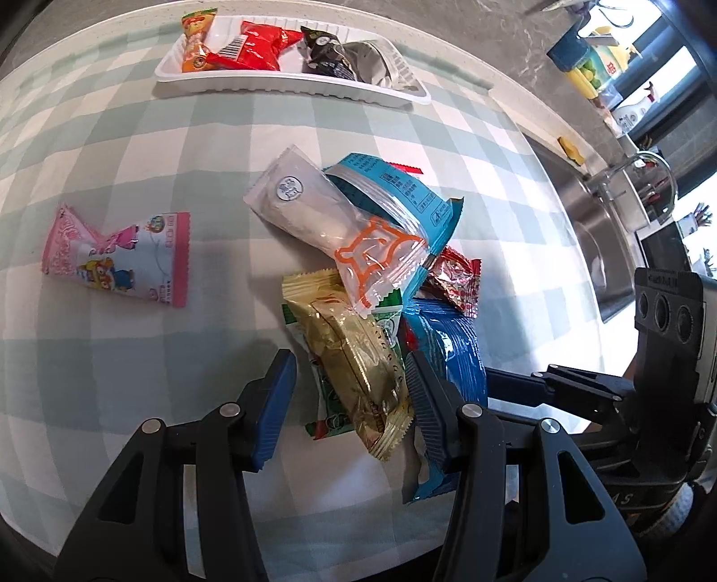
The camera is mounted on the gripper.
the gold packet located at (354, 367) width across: 3.6 centimetres
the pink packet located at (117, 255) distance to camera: 11.6 centimetres
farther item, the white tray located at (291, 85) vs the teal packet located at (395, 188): the white tray
